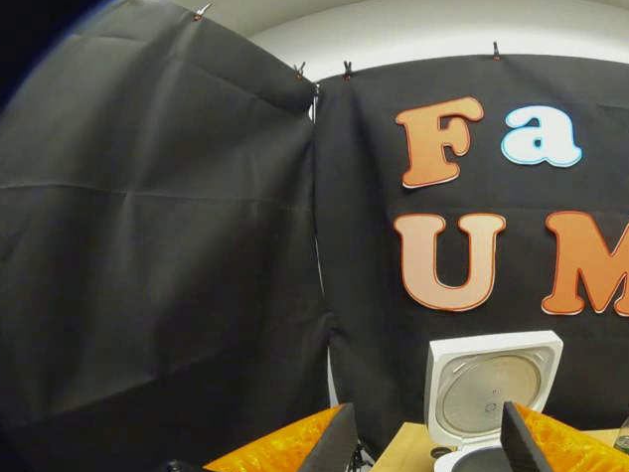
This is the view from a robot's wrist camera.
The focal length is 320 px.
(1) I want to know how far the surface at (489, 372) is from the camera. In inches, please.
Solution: 15.3 inches
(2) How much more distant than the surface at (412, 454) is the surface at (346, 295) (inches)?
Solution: 17.7 inches
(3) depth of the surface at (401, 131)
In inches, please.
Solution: 38.4 inches
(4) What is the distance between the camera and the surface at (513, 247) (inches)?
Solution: 28.3 inches
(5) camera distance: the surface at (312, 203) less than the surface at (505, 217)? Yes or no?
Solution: no
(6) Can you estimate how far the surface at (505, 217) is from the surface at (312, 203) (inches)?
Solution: 25.6 inches
